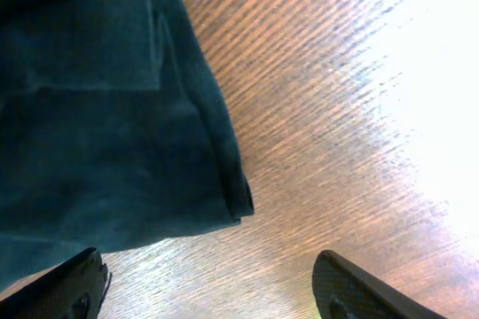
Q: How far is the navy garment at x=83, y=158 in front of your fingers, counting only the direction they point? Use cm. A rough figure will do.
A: roughly 4 centimetres
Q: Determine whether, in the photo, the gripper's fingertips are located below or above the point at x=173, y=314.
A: above
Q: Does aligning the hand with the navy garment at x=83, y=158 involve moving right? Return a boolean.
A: false
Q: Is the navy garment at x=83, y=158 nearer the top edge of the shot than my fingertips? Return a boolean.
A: true
